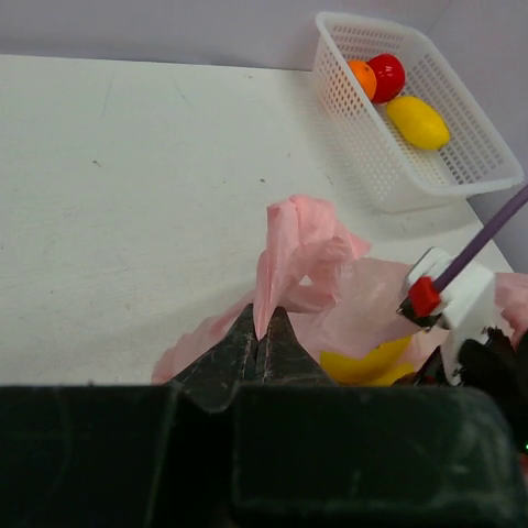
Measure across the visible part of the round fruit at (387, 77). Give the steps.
Physical size ≈ 7.4 cm
Edge pixels: (384, 54), (390, 100)
Size in pixels = √((390 − 384)² + (100 − 54)²) = 46 px
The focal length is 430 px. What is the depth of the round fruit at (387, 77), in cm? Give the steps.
Depth = focal length × physical size ÷ size in pixels = 430 × 7.4 ÷ 46 = 69.2 cm
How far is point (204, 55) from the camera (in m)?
0.642
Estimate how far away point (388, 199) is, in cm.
61.4
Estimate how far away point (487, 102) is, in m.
0.739
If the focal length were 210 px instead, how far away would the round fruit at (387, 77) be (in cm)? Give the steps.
Depth = focal length × physical size ÷ size in pixels = 210 × 7.4 ÷ 46 = 33.8 cm
